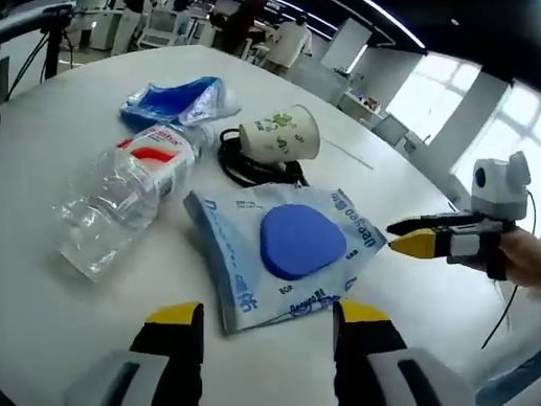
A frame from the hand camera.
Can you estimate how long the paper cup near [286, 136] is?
about 9 cm
